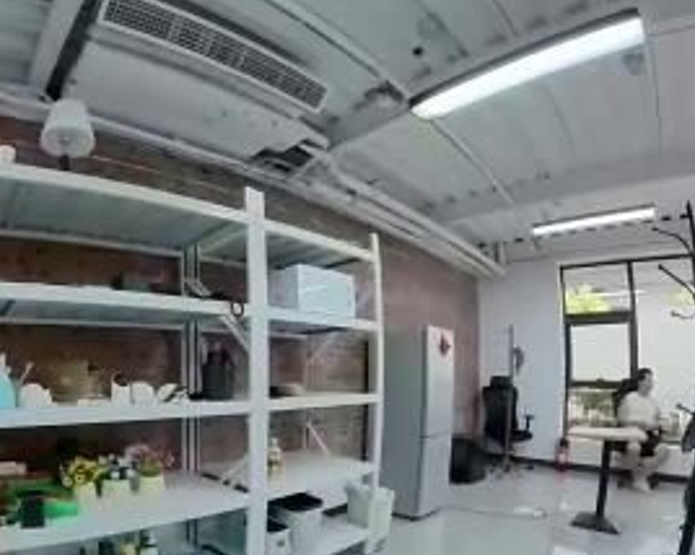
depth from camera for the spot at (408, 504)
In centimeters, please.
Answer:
285.4 centimeters
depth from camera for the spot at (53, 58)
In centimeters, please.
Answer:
146.9 centimeters
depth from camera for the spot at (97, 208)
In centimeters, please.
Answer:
136.6 centimeters
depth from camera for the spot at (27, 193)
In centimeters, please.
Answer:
111.3 centimeters
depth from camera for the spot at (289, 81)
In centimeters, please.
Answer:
203.3 centimeters
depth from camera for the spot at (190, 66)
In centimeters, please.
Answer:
177.7 centimeters
